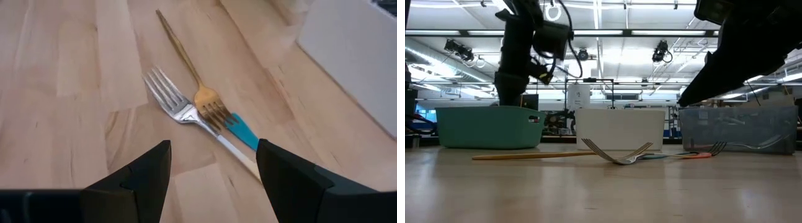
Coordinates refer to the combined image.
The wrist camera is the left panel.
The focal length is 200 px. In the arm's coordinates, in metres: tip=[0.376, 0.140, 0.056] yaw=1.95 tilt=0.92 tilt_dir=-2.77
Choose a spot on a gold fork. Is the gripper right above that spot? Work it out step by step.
Gold fork: at (187, 62)
Spot straight below the gripper: (209, 180)
Error right in the image ≈ -0.023 m
Error up in the image ≈ 0.135 m
Image right, in the arm's axes = (cos(yaw), sin(yaw)) = (cos(1.95), sin(1.95)) = (-0.370, 0.929)
Image up, in the arm's axes = (-sin(yaw), cos(yaw)) = (-0.929, -0.370)
Move = error right × image right + error up × image up = -0.023 × (-0.370, 0.929) + 0.135 × (-0.929, -0.370) = (-0.117, -0.071) m
Target = tip + move = (0.376, 0.140) + (-0.117, -0.071) = (0.259, 0.069) m
Distance to move = √((-0.117)² + (-0.071)²) = 0.137 m
Lined up (within 0.02 m)? 0.137 ≥ 0.02, so no
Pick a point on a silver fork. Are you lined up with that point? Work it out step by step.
Silver fork: at (170, 99)
Spot straight below the gripper: (209, 180)
Error right in the image ≈ -0.037 m
Error up in the image ≈ 0.079 m
Image right, in the arm's axes = (cos(yaw), sin(yaw)) = (cos(1.95), sin(1.95)) = (-0.370, 0.929)
Image up, in the arm's axes = (-sin(yaw), cos(yaw)) = (-0.929, -0.370)
Move = error right × image right + error up × image up = -0.037 × (-0.370, 0.929) + 0.079 × (-0.929, -0.370) = (-0.060, -0.064) m
Target = tip + move = (0.376, 0.140) + (-0.060, -0.064) = (0.316, 0.076) m
Distance to move = √((-0.060)² + (-0.064)²) = 0.088 m
Lined up (within 0.02 m)? 0.088 ≥ 0.02, so no
